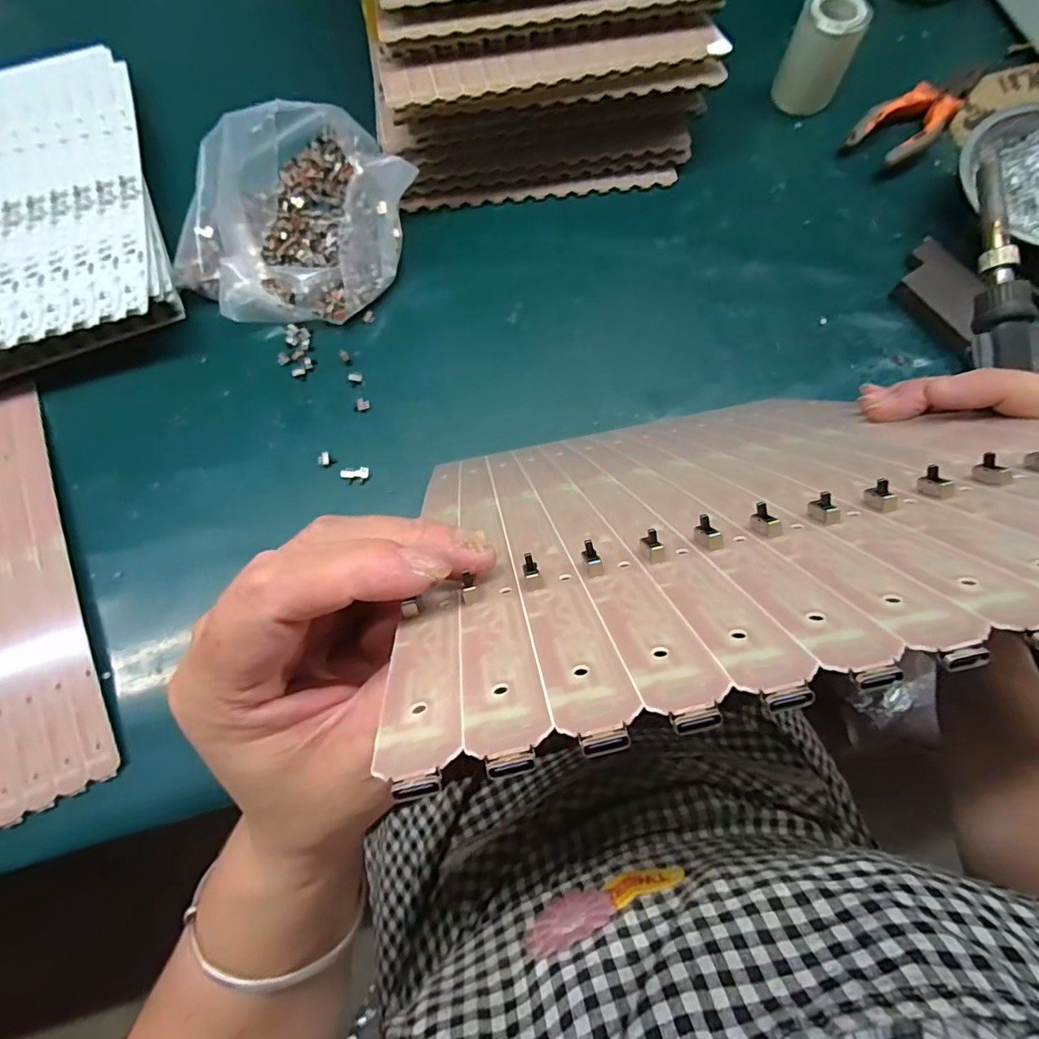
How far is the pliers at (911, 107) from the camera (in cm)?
43.7
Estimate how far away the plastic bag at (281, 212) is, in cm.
37.1
